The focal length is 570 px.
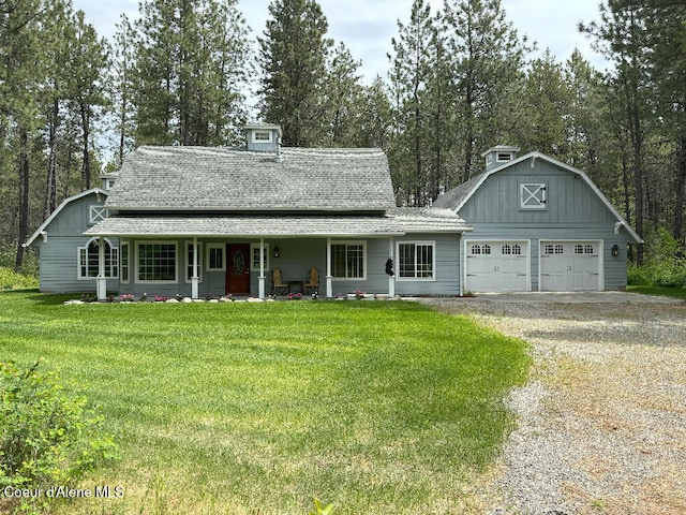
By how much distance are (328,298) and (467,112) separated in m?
15.2

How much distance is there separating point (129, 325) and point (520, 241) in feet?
48.1

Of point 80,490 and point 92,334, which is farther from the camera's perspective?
point 92,334

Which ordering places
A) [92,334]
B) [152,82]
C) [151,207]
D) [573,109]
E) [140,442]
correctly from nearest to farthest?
[140,442]
[92,334]
[151,207]
[152,82]
[573,109]

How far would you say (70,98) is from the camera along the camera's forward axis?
2947 cm

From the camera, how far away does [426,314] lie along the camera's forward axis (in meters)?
14.0

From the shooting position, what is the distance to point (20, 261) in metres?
27.9

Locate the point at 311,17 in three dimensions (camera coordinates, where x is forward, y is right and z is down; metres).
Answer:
(29.58, -1.64, -12.39)

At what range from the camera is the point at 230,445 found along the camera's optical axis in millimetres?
4762

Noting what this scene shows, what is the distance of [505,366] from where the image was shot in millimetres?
7949

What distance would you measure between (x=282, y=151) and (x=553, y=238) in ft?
35.8

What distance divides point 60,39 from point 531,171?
20460 mm

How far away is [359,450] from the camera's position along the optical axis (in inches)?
185

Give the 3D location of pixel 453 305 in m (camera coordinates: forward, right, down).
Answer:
(16.34, 3.17, 1.36)

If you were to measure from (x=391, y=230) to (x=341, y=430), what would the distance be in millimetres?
13206

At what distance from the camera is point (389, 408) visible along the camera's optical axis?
5910 millimetres

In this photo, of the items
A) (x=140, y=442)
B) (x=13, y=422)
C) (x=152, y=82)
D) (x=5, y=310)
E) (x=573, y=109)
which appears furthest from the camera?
(x=573, y=109)

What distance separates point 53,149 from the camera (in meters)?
28.5

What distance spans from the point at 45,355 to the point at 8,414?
5337 millimetres

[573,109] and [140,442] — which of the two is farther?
[573,109]

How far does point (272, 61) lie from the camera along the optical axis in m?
30.1

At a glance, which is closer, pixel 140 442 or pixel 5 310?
pixel 140 442

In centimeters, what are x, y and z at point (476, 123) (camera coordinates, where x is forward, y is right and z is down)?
(2772, 647, -647)
